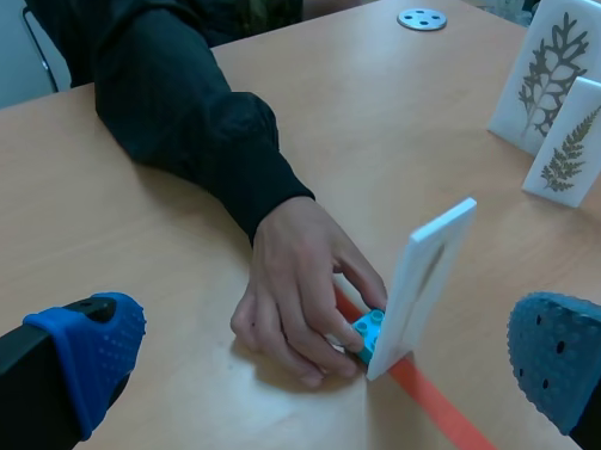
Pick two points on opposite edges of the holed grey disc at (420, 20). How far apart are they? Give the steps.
True size ~ 7.8 cm
Opposite edges: (397, 20), (446, 20)
Apparent size = 446 - 397 = 49 px
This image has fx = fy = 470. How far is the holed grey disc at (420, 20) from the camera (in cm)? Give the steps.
Distance = focal length * true size / apparent size = 470 * 7.8 / 49 = 74.8 cm
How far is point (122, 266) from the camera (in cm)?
39.2
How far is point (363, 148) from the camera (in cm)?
50.8
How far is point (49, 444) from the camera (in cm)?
8.5
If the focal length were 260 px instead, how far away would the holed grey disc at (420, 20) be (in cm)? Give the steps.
Distance = focal length * true size / apparent size = 260 * 7.8 / 49 = 41.4 cm
